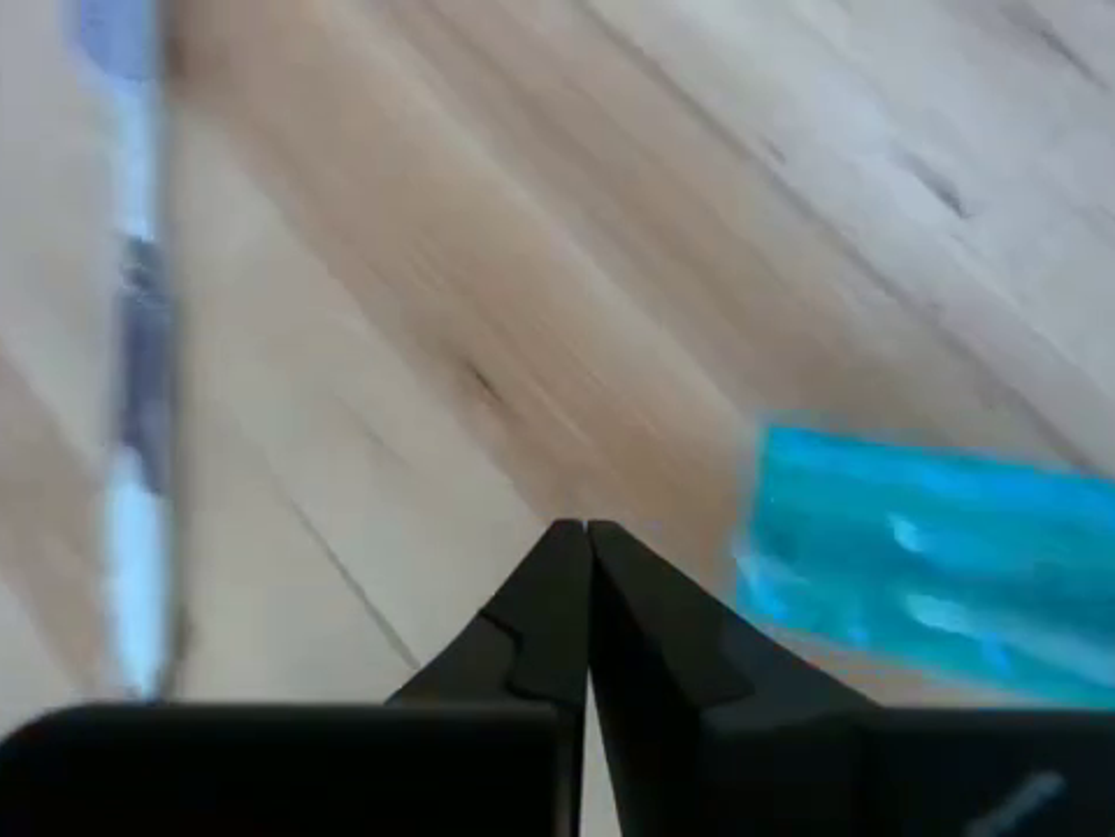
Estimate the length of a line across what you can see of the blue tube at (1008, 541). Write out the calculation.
Real span ≈ 3.7 cm
Endpoints: (984, 682), (1023, 463)
Span in the image = √((1023 - 984)² + (682 - 463)²) = 222 px
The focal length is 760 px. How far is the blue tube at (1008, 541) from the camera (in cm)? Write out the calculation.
Depth = focal length · real span / span in the image = 760 · 3.7 / 222 = 12.7 cm
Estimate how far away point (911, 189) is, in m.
0.13
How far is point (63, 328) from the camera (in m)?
0.20
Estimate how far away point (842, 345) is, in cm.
13.4
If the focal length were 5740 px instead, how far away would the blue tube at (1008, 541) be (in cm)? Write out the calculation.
Depth = focal length · real span / span in the image = 5740 · 3.7 / 222 = 95.7 cm
